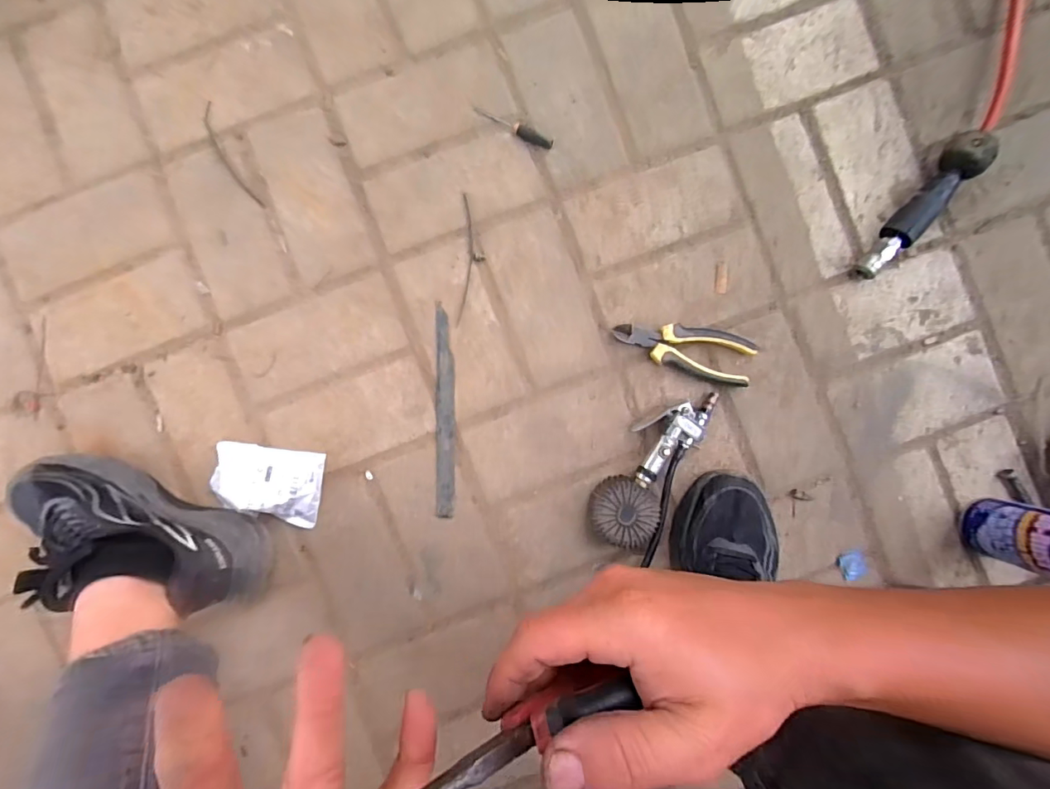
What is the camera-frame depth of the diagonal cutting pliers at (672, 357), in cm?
53.1
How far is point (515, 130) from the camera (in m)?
0.532
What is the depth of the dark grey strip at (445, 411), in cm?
53.9
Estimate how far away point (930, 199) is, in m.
0.494
